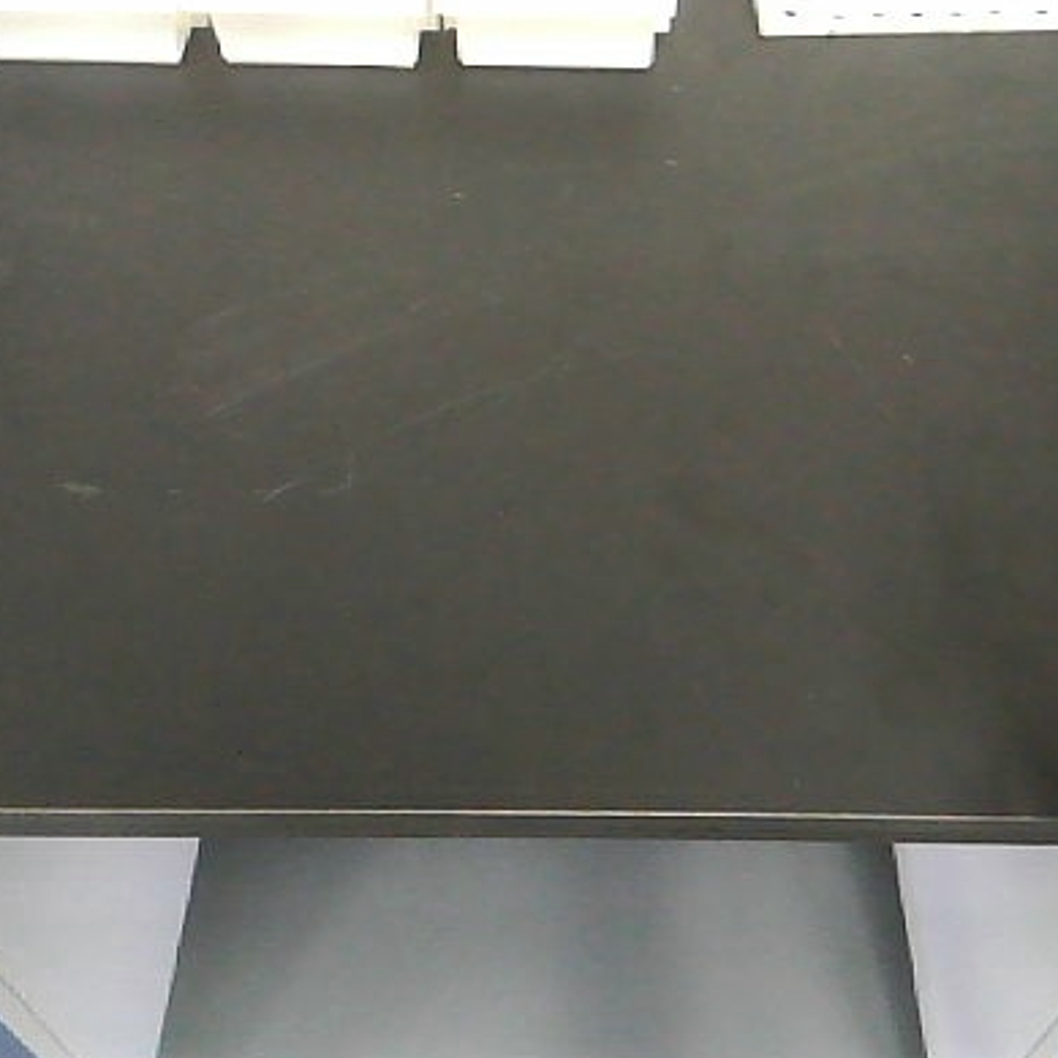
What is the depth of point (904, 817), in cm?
56.3
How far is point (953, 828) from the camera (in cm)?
56.4
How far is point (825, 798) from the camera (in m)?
0.559
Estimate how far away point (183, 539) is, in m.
0.645
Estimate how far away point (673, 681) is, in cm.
60.1
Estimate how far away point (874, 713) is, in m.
0.588
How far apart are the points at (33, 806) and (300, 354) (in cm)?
27.5
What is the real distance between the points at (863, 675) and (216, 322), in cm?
40.4
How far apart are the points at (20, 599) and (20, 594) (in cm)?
0.4
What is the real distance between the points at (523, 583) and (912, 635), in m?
0.182
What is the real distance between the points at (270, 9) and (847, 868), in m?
0.966
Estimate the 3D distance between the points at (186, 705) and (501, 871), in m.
0.817
